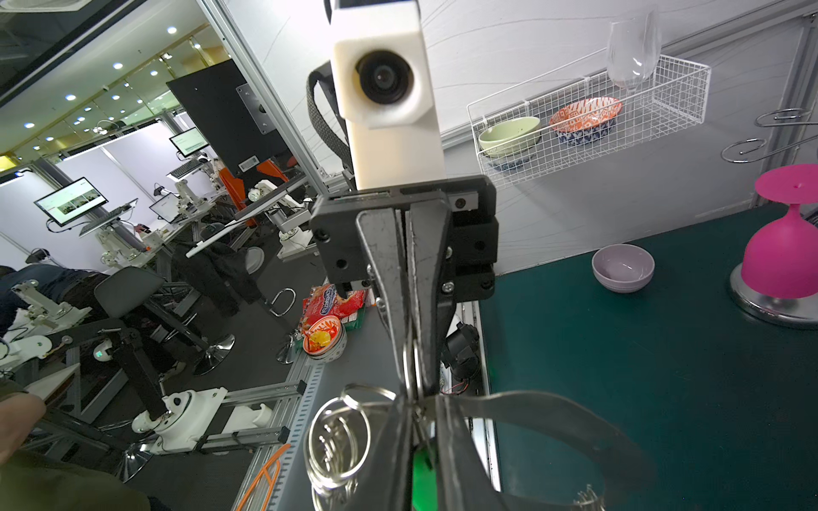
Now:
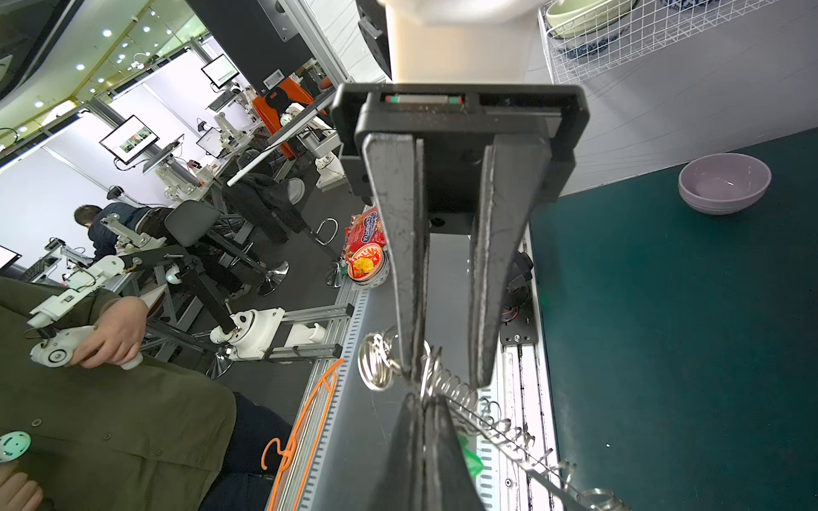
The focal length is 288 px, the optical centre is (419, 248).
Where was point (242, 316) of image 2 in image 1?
[176, 398]
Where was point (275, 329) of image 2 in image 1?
[213, 413]
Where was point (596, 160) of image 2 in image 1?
[531, 244]
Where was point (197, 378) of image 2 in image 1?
[104, 481]
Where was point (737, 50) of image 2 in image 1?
[618, 171]
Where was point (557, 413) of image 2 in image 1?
[506, 488]
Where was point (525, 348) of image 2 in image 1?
[476, 420]
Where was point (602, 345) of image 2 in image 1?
[541, 414]
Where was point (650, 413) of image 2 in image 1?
[585, 479]
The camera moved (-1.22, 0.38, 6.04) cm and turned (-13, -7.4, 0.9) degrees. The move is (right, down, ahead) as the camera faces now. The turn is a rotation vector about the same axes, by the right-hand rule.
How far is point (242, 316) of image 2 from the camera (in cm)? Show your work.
In image 1: (176, 398)
Lens distortion: small, but non-square pixels can throw off triangulation
Estimated depth ≈ 89.5 cm
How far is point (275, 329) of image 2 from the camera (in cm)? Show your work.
In image 1: (213, 413)
Lens distortion: small, but non-square pixels can throw off triangulation
Estimated depth ≈ 92.2 cm
